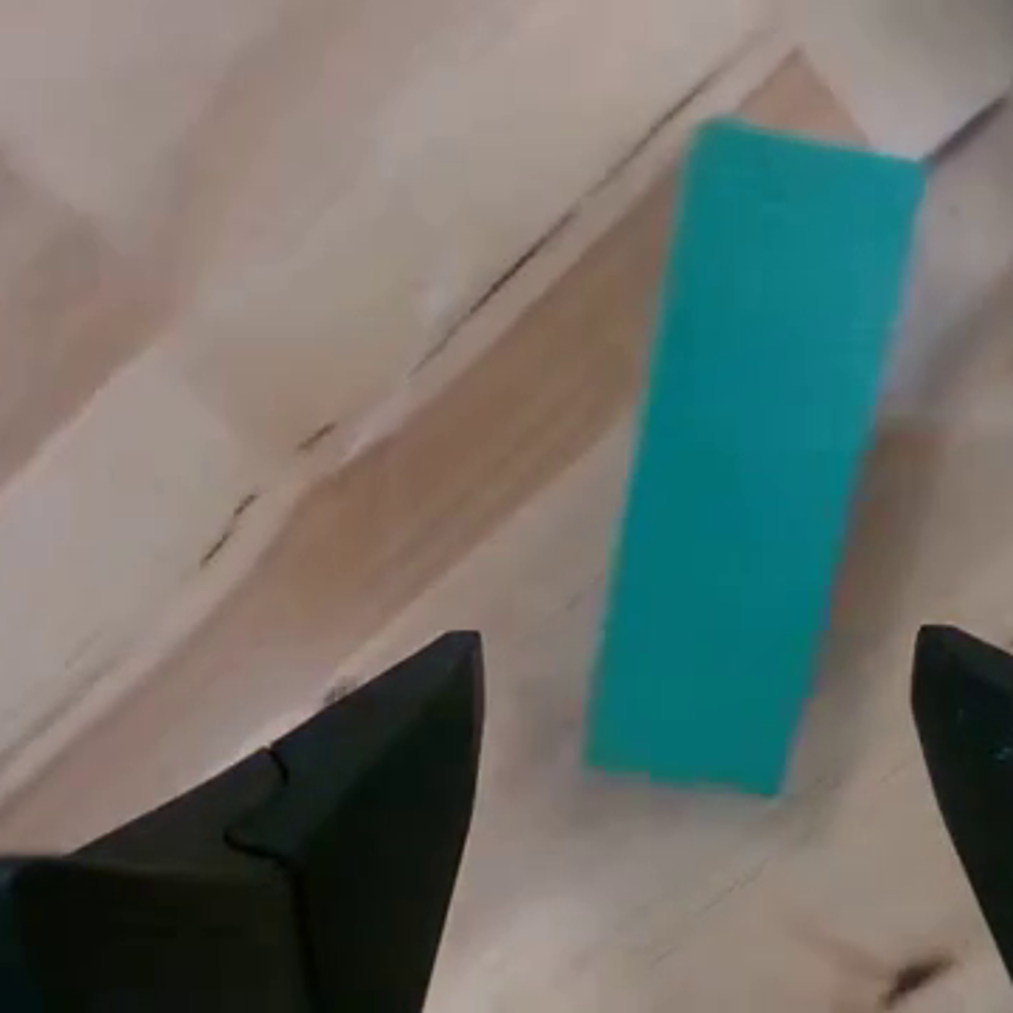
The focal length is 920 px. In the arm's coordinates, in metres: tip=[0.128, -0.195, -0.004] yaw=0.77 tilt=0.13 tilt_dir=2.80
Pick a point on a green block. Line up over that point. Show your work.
Green block: pixel (755, 448)
Where the gripper would land: (709, 664)
Gap right in the picture ~ 0.005 m
Gap up in the picture ~ 0.026 m
Picture right, in the arm's axes = (cos(yaw), sin(yaw)) = (cos(0.77), sin(0.77)) = (0.718, 0.696)
Picture up, in the arm's axes = (-sin(yaw), cos(yaw)) = (-0.696, 0.718)
Move = gap right * picture right + gap up * picture up = 0.005 * (0.718, 0.696) + 0.026 * (-0.696, 0.718) = (-0.015, 0.022) m
Target = tip + move = (0.128, -0.195) + (-0.015, 0.022) = (0.113, -0.173) m
Length of the move = sqrt((-0.015)**2 + 0.022**2) = 0.027 m
Lined up to begin with (within 0.02 m)? 0.027 >= 0.02, so no
